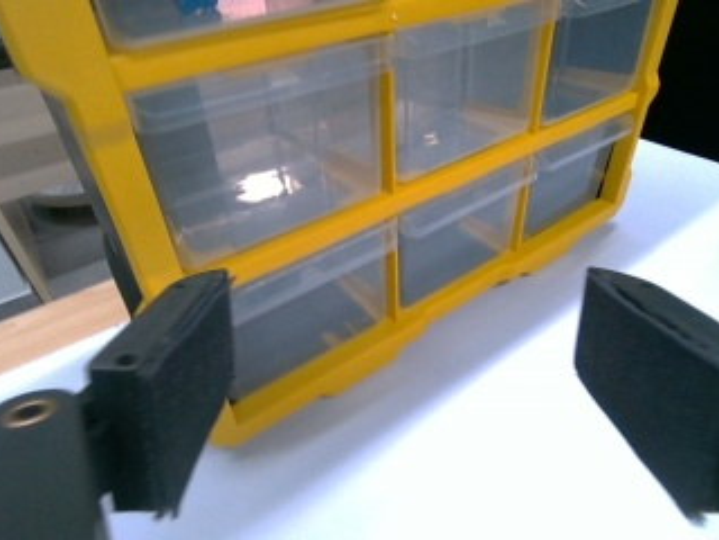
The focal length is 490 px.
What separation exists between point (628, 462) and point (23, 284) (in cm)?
146.5

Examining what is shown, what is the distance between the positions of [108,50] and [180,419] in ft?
0.439

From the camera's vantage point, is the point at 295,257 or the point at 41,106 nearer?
the point at 295,257

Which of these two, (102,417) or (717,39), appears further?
(717,39)

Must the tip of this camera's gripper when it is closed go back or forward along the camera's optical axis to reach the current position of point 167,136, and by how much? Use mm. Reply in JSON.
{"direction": "forward", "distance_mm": 69}

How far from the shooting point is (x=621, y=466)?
25.9 centimetres

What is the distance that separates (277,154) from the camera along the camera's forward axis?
21.7 cm

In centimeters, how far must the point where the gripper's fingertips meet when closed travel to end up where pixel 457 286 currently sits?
24.2

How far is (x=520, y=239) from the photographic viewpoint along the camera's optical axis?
37.1 cm

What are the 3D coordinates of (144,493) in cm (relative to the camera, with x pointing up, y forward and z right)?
(-3.1, 6.7, -3.0)

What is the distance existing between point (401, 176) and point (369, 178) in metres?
0.021

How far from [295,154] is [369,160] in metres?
0.044

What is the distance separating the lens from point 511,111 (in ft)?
0.988

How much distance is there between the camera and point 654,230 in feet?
1.409

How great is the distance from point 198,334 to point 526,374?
10.80 inches

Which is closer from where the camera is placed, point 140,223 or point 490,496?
point 140,223

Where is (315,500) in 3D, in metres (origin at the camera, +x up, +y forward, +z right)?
(-0.120, 0.252, -0.023)

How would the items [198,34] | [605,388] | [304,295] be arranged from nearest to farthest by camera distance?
1. [605,388]
2. [198,34]
3. [304,295]

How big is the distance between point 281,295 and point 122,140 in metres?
0.105

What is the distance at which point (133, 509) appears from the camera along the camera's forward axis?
6.8 cm

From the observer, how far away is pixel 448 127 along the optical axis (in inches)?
10.80

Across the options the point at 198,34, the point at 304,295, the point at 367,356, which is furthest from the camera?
the point at 367,356

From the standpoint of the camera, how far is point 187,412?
75 mm

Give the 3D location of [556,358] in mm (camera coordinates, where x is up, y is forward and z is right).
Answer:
(-58, 321, 129)

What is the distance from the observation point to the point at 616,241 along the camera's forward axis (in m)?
0.419

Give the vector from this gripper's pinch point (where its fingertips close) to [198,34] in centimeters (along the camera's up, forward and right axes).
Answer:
(8.9, 5.5, -6.5)

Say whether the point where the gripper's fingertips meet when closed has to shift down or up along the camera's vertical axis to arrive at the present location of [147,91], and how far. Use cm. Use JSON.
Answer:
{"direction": "up", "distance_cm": 6.7}
